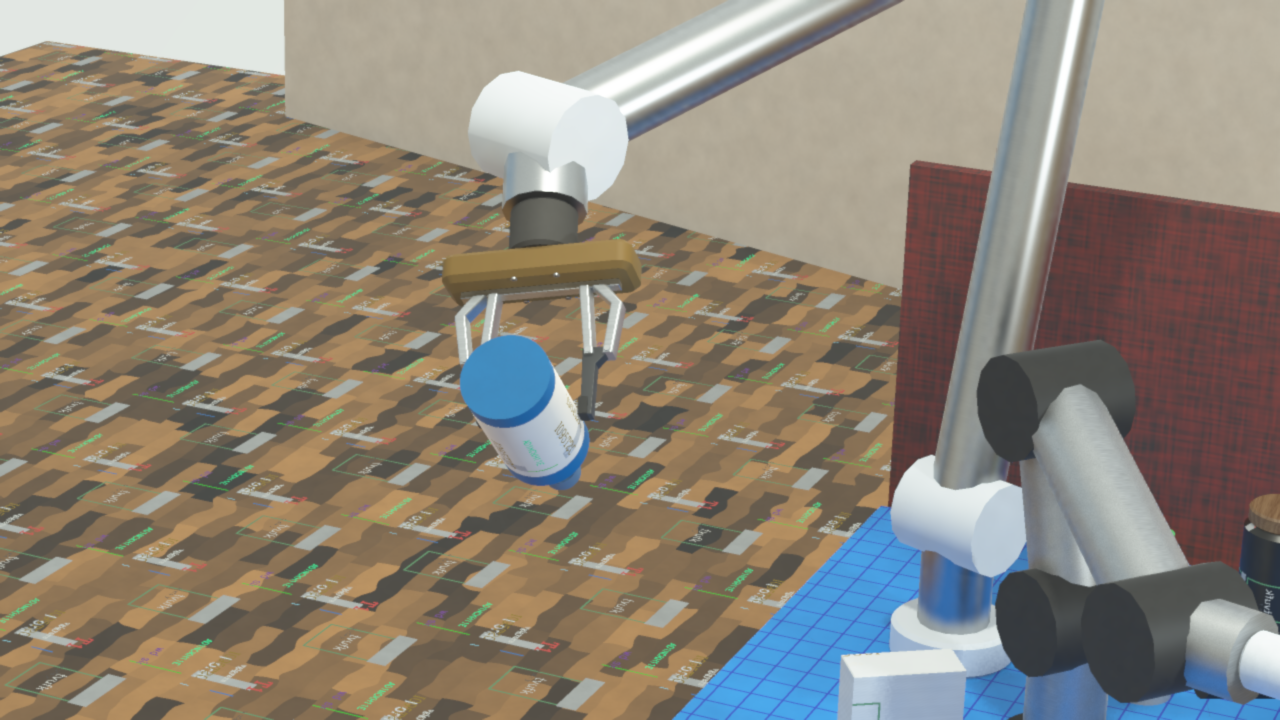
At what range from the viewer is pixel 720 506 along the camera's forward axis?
500.0 centimetres

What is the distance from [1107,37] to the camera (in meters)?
5.699

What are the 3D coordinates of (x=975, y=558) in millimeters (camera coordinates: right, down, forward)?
(301, 178, 2490)

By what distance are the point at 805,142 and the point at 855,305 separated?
0.434 m

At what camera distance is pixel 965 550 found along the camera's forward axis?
2489 millimetres

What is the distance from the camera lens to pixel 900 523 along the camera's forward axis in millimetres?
2539

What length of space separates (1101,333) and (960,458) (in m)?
0.389

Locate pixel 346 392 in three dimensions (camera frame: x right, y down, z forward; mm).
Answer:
(-581, 64, 5491)

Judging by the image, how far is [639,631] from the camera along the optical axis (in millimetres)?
4497

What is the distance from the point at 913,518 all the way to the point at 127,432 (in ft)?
9.813

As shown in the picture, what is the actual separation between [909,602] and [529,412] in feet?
2.308

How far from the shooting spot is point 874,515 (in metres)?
2.893

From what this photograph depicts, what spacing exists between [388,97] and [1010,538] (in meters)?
4.829

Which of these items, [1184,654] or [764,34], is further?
[764,34]

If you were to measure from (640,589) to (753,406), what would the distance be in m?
0.911

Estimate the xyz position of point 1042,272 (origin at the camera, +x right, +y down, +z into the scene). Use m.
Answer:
(0.359, -0.078, 2.471)

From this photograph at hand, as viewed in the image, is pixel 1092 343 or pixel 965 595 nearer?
pixel 1092 343

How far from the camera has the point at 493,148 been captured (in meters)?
2.209

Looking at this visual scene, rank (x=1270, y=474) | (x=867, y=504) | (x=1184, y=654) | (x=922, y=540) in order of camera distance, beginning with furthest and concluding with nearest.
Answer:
(x=867, y=504) > (x=1270, y=474) > (x=922, y=540) > (x=1184, y=654)

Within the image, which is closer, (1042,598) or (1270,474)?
(1042,598)

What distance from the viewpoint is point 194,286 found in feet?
19.960

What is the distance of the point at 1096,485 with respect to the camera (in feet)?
7.038

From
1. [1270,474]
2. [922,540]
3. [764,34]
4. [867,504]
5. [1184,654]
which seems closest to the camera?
[1184,654]
